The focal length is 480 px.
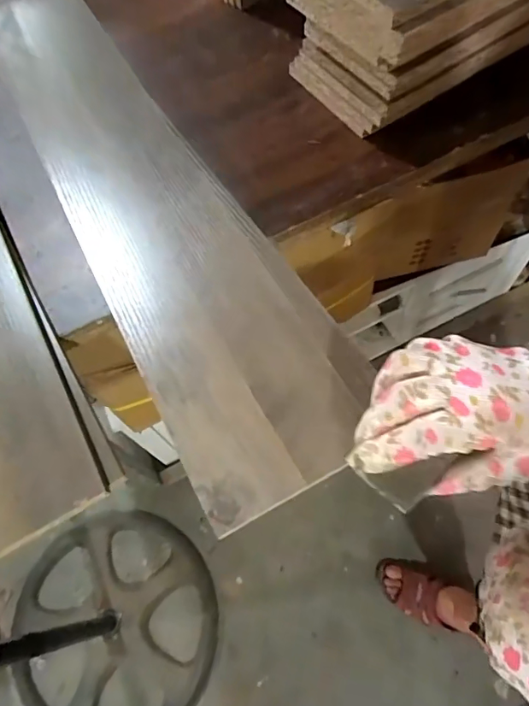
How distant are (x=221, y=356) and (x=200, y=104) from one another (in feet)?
1.068

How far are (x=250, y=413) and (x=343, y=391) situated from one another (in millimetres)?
73

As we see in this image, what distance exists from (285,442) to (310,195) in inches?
10.20

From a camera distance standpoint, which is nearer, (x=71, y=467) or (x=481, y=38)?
(x=71, y=467)

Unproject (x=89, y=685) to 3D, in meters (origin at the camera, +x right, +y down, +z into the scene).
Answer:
(-0.365, 0.692, 0.993)

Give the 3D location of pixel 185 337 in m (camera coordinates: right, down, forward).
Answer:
(-0.066, -0.013, 0.397)

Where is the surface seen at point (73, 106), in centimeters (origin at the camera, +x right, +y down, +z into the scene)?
(-21.6, -27.7, 53.2)

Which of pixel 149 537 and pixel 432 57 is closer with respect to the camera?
pixel 432 57

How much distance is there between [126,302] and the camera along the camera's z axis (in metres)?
0.415

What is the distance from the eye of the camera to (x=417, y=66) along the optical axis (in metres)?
0.437

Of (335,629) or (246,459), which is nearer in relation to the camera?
(246,459)

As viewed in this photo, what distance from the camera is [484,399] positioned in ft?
0.856

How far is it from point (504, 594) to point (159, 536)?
941 millimetres

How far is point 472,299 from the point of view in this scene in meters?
1.201

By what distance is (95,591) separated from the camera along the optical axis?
3.462ft

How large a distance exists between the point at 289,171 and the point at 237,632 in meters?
0.953

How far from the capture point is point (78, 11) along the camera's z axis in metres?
0.593

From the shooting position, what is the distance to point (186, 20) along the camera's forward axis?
2.037 feet

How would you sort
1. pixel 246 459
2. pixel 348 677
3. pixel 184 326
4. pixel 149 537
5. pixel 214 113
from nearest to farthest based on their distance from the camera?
pixel 246 459
pixel 184 326
pixel 214 113
pixel 348 677
pixel 149 537

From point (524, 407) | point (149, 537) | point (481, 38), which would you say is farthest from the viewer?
point (149, 537)

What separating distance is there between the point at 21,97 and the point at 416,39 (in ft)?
1.439

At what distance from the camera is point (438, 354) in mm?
290

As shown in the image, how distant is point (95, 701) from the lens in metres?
0.985
